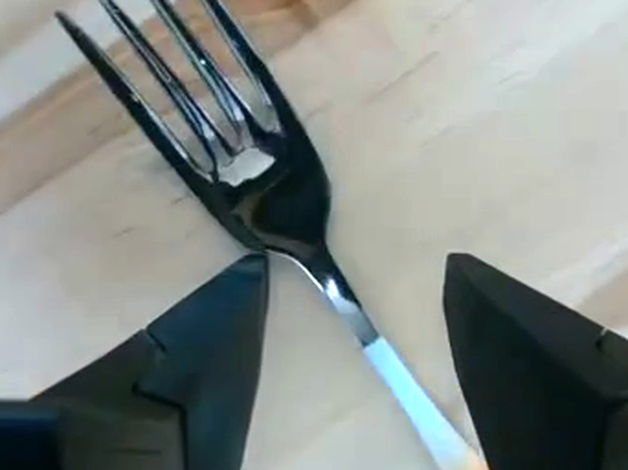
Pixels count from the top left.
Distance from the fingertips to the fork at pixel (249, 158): 3.3cm.
